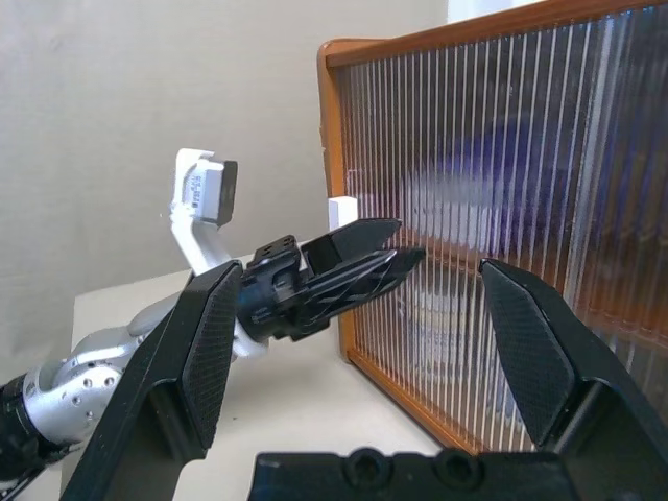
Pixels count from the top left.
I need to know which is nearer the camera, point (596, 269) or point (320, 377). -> Point (596, 269)
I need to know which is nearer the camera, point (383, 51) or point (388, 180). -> Point (383, 51)
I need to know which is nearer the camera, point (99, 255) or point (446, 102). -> Point (446, 102)
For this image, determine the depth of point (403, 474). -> About 6.2cm
